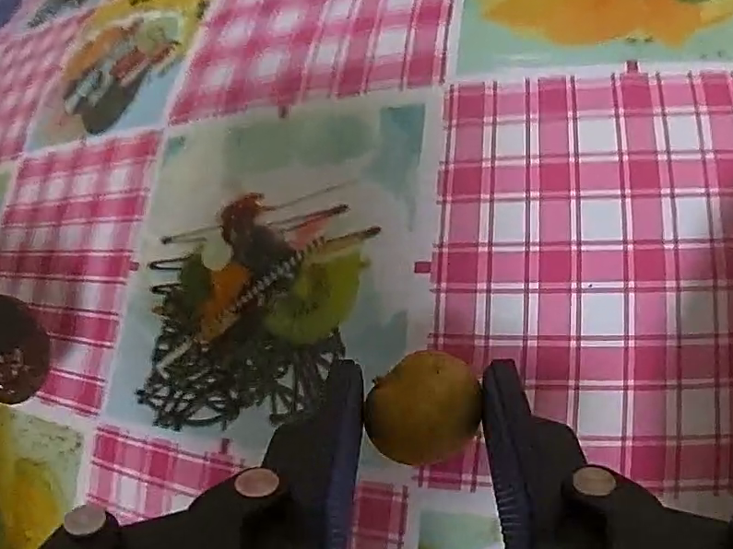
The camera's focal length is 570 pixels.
### Would you mind estimating how wide the small brownish-yellow fruit near (420, 411) is? [cm] Leave out the unit.
2.8

### Can you tell how far the small brownish-yellow fruit near (420, 411) is from the camera? [cm] Leave out the unit.
12.0

